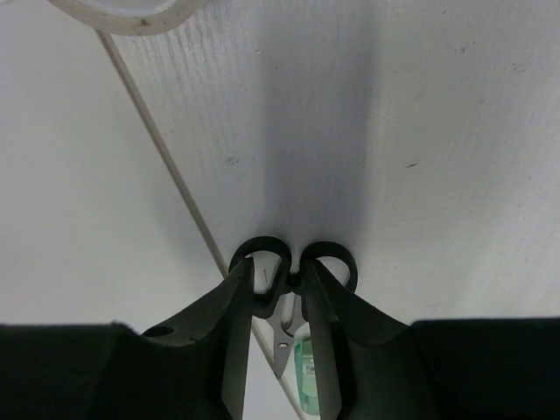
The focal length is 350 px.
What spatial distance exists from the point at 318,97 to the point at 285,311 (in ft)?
0.365

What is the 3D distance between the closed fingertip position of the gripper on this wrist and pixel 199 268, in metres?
0.038

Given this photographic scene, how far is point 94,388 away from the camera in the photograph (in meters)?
0.031

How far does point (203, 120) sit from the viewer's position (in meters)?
0.112

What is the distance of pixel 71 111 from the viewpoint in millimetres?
110

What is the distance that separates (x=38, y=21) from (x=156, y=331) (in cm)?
9.0

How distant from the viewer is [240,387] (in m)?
0.097

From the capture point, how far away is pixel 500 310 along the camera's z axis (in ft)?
0.573

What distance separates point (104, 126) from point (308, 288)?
9.1cm

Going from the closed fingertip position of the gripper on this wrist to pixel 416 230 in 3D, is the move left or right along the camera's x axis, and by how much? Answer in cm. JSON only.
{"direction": "right", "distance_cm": 5.6}

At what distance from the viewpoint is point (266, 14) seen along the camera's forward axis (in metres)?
0.092

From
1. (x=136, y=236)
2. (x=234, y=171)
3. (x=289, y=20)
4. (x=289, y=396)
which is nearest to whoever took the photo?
(x=289, y=20)

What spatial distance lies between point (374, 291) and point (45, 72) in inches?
6.10

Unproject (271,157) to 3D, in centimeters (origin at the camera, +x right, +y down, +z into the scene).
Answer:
(-0.4, -1.9, 12.0)

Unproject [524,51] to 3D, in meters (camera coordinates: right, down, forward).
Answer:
(0.068, -0.046, 0.096)

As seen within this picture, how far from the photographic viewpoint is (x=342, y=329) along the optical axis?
72mm

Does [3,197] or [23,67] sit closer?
[23,67]

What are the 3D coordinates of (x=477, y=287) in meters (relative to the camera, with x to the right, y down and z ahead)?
(0.092, 0.036, 0.163)

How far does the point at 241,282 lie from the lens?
11.3cm

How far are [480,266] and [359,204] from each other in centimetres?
6.9

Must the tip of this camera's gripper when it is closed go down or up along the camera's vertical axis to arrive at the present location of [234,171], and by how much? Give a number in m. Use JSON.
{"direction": "up", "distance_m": 0.038}

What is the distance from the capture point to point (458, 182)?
0.125 meters

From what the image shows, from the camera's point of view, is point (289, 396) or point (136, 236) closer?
point (136, 236)

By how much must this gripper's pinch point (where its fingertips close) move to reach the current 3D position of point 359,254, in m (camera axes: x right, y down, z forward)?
(0.035, -0.005, 0.001)

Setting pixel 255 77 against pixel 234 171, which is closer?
pixel 255 77

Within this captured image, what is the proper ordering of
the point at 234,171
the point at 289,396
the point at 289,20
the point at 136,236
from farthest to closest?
1. the point at 289,396
2. the point at 136,236
3. the point at 234,171
4. the point at 289,20

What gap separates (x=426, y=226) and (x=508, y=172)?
0.114 feet
